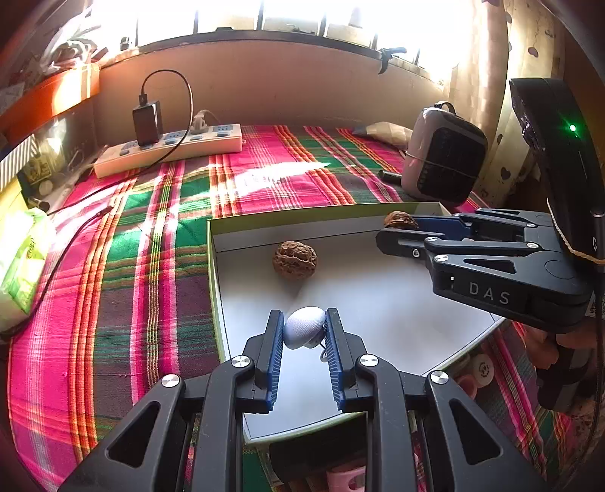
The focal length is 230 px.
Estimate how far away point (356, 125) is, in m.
0.518
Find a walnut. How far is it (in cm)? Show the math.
Position in the image: (295, 260)
Endpoints: (274, 253), (316, 267)
Size in pixels = sqrt((316 - 274)**2 + (267 - 253)**2) = 44 px
Real size ~ 3.1 cm
Distance from the camera = focal length * real size / size in pixels = 230 * 3.1 / 44 = 16.2 cm
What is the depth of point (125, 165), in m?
0.260
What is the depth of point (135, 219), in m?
0.199
